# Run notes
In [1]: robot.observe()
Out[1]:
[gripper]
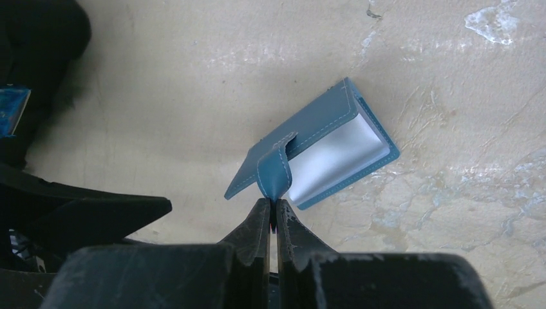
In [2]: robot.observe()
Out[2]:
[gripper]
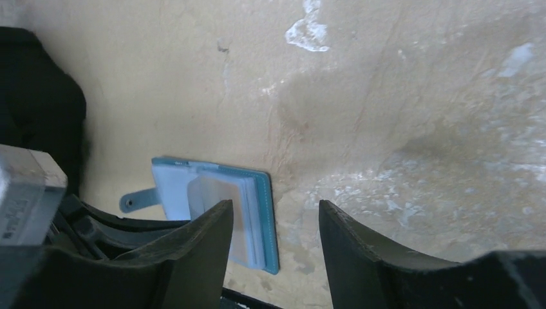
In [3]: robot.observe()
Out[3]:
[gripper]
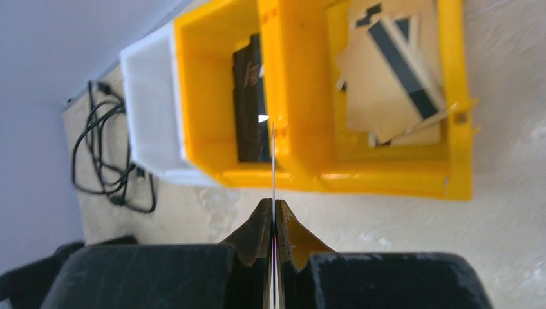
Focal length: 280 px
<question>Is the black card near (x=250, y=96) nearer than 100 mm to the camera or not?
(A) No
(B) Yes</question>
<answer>(A) No</answer>
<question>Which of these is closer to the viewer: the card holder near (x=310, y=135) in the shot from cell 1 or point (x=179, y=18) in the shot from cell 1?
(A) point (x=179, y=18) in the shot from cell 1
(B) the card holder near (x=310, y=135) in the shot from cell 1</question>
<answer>(B) the card holder near (x=310, y=135) in the shot from cell 1</answer>
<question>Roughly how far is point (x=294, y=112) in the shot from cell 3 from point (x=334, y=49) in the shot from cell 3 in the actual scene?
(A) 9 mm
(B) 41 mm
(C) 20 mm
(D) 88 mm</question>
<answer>(D) 88 mm</answer>
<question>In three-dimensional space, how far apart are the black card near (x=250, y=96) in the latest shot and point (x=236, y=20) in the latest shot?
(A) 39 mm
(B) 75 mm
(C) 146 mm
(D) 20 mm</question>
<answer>(B) 75 mm</answer>
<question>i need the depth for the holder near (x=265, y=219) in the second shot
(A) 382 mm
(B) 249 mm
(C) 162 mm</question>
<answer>(B) 249 mm</answer>
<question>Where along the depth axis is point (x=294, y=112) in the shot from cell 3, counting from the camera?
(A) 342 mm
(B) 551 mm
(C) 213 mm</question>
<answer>(C) 213 mm</answer>
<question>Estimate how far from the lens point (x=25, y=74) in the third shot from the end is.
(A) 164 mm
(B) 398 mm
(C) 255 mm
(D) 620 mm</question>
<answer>(C) 255 mm</answer>
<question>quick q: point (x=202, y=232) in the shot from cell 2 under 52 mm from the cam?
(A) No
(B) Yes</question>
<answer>(A) No</answer>
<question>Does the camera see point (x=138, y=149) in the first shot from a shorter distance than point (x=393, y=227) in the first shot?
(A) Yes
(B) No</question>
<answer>(B) No</answer>
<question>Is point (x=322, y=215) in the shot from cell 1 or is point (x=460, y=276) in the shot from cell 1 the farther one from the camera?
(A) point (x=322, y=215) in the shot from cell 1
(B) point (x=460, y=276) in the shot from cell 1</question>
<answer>(A) point (x=322, y=215) in the shot from cell 1</answer>
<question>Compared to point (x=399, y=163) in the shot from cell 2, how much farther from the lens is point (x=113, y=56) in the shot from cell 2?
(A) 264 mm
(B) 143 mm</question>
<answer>(B) 143 mm</answer>
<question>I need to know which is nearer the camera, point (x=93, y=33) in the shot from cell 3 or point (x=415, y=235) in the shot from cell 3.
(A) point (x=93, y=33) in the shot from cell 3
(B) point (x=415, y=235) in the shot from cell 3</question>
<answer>(B) point (x=415, y=235) in the shot from cell 3</answer>
